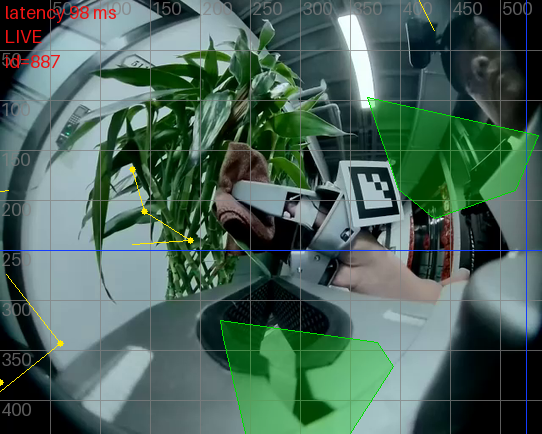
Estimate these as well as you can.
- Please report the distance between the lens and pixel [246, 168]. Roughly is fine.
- ~154 mm.
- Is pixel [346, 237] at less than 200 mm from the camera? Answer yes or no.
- Yes.
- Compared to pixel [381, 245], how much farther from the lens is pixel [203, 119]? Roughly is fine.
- ~21 mm.
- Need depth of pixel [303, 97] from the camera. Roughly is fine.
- ~1455 mm.
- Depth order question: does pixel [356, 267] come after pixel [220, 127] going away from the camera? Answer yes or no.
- No.
